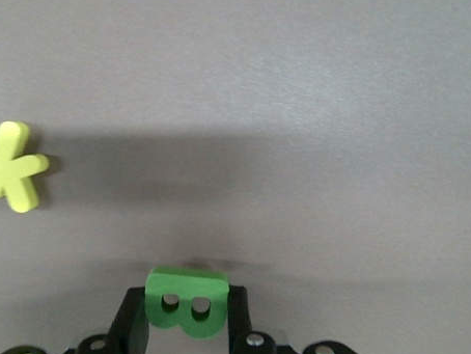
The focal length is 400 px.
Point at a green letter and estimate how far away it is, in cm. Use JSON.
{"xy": [187, 301], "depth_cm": 14.7}
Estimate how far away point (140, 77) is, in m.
0.163
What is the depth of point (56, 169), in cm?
16.7
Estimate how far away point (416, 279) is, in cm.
16.9
